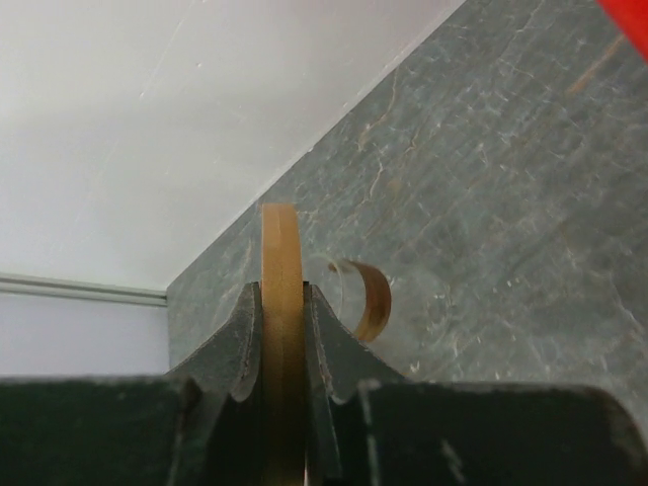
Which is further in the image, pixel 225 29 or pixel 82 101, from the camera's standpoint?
pixel 82 101

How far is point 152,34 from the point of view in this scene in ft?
1.444

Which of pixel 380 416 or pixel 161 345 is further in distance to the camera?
pixel 161 345

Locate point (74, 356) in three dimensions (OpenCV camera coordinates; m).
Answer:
(-0.487, 0.223, 0.812)

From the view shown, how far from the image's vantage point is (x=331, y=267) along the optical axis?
0.397 metres

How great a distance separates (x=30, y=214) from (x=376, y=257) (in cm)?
54.3

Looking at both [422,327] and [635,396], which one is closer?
[635,396]

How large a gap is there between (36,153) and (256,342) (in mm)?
597

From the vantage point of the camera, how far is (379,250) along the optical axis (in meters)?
0.493

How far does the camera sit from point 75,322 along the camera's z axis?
2.758ft

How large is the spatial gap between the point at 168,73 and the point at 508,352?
1.472ft

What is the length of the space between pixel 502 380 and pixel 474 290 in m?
0.079

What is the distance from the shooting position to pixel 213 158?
622 mm

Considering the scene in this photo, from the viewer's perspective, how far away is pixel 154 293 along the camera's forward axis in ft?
3.152

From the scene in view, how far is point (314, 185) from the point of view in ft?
1.982

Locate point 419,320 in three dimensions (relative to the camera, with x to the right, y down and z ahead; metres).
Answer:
(0.093, 0.076, 0.438)

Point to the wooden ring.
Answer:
[280,252]

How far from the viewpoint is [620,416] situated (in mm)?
35

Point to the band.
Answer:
(369, 293)
